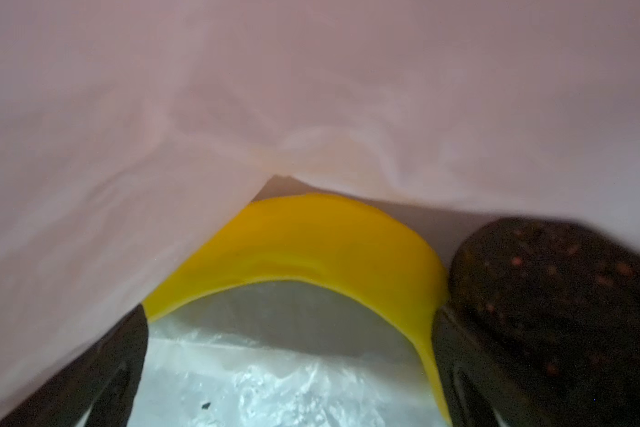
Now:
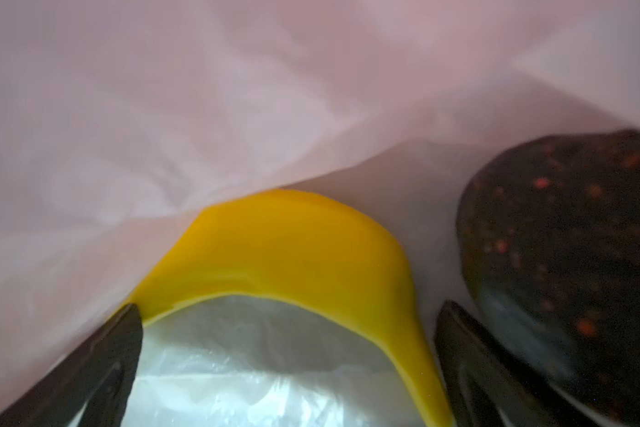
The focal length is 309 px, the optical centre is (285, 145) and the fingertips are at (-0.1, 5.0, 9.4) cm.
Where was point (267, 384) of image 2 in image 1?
[297, 362]
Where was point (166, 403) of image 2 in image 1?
[197, 368]
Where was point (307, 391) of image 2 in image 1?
[333, 372]
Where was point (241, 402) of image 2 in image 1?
[270, 374]
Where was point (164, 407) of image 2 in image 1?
[194, 371]
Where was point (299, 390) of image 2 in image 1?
[326, 370]
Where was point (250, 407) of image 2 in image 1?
[278, 380]
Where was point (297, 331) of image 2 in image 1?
[338, 319]
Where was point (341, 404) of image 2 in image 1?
[362, 386]
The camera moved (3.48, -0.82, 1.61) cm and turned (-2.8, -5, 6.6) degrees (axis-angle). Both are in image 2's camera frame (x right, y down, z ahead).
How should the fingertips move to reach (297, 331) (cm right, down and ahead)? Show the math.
In image 1: (338, 319)
Lens distortion: small
Corrected for the turn = (338, 319) rotated by (2.8, 5, -6.6) degrees = (383, 294)
Parallax in x = 383 - 297 = 86 px
Pixels from centre = 383 - 285 = 98 px
Depth = (focal length · move right - pixels from centre · move ahead) / parallax = (309 · 3.48 - 98 · 1.61) / 86 = (1075.32 - 157.78) / 86 = 917.54 / 86 = 10.7 cm
Right of the camera ≈ 0.4 cm
Down from the camera ≈ 6.0 cm
Offset = (right, down, depth) - fingertips = (0.4, 6.0, 10.7) - (-0.1, 5.0, 9.4) = (0.5, 1.0, 1.3) cm
Would the fingertips close on that exact spot? maybe
